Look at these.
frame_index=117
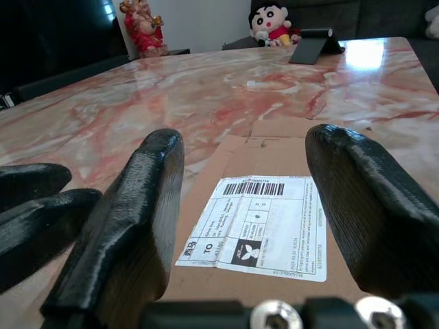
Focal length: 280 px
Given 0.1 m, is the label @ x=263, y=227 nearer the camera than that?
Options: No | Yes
No
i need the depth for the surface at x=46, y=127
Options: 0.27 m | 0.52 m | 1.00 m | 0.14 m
0.52 m
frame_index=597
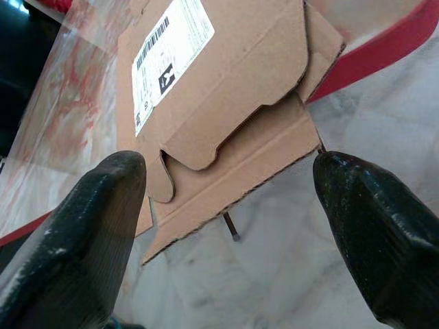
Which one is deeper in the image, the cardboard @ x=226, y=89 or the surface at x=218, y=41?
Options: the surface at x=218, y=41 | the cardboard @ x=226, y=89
the surface at x=218, y=41
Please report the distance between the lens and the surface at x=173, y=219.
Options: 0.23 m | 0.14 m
0.14 m
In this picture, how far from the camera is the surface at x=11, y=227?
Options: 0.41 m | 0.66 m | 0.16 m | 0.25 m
0.41 m
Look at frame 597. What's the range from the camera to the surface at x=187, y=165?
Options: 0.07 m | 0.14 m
0.14 m
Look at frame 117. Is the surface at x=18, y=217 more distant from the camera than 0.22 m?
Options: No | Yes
No
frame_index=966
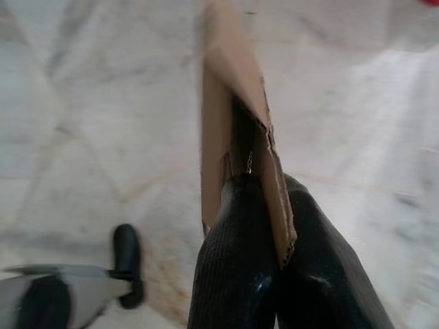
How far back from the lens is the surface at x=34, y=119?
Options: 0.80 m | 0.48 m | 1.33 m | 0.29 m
0.80 m
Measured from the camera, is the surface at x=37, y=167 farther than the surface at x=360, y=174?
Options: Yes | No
Yes
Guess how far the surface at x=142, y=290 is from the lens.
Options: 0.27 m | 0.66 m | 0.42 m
0.66 m
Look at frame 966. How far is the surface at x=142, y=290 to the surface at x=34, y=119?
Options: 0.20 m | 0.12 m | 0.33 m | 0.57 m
0.57 m
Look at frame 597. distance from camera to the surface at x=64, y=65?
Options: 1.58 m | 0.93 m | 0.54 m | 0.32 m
0.54 m
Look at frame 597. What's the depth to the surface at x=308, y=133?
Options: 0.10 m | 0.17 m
0.10 m
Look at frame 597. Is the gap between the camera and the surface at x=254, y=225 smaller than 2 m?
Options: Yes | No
Yes
